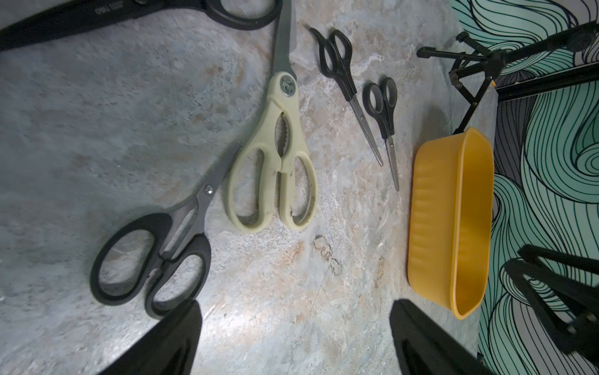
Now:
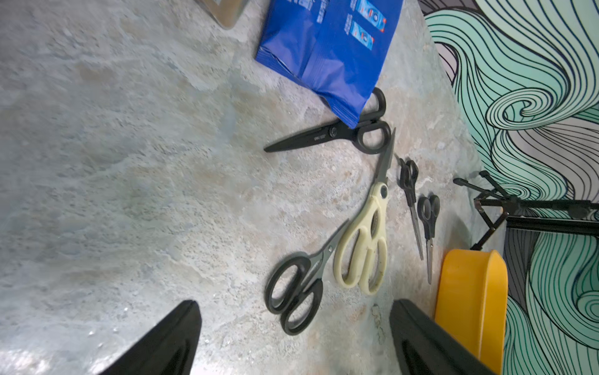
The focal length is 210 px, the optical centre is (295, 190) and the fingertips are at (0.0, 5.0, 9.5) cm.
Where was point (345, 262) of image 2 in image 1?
[250, 200]
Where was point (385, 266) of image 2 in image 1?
[318, 187]
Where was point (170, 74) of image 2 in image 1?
out of view
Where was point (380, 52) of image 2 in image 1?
out of view
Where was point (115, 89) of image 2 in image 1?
out of view
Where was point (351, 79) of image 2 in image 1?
out of view
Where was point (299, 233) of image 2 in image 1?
[135, 181]
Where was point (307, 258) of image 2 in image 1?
[164, 215]
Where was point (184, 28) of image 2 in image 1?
out of view
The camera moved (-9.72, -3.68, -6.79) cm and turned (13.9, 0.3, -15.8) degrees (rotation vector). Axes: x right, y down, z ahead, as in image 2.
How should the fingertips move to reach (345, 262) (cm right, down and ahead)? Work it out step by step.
Same point in image 1: (250, 200)
Lens distortion: small
With the camera's turn undone = (250, 200) rotated by (-13.9, -0.3, 15.8) degrees = (239, 239)
Parallax in x = 239 − 345 = -106 px
Pixels from centre = 239 − 295 = -56 px
Depth = (focal length × move right − pixels from centre × move ahead) ÷ parallax = (210 × (-9.72) − (-56) × (-6.79)) ÷ (-106) = (-2041.2 − 380.24) ÷ (-106) = -2421.44 ÷ (-106) = 22.8 cm
Right of the camera ≈ 5.5 cm
Down from the camera ≈ 7.3 cm
Offset = (right, down, depth) − fingertips = (5.5, 7.3, 22.8) − (0.0, 5.0, 9.5) = (5.5, 2.3, 13.3) cm
Between the fingers? no
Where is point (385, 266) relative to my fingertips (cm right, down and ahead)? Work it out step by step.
Same point in image 1: (318, 187)
Lens distortion: small
With the camera's turn undone = (318, 187) rotated by (-13.9, -0.3, 15.8) degrees = (310, 245)
Parallax in x = 310 − 385 = -75 px
Pixels from centre = 310 − 295 = 15 px
Depth = (focal length × move right − pixels from centre × move ahead) ÷ parallax = (210 × (-9.72) − 15 × (-6.79)) ÷ (-75) = (-2041.2 − (-101.85)) ÷ (-75) = -1939.35 ÷ (-75) = 25.9 cm
Right of the camera ≈ 11.2 cm
Down from the camera ≈ 8.7 cm
Offset = (right, down, depth) − fingertips = (11.2, 8.7, 25.9) − (0.0, 5.0, 9.5) = (11.2, 3.7, 16.4) cm
Between the fingers? no
